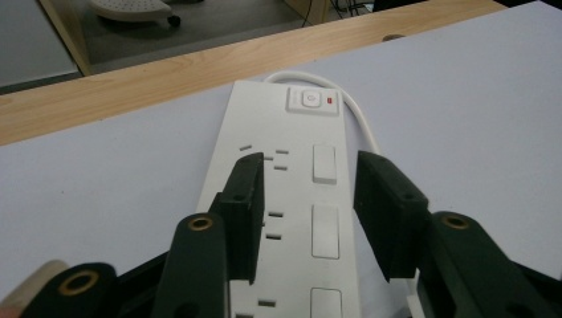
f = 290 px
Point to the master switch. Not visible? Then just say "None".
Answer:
(312,101)
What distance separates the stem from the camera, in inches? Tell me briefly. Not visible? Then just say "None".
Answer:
None
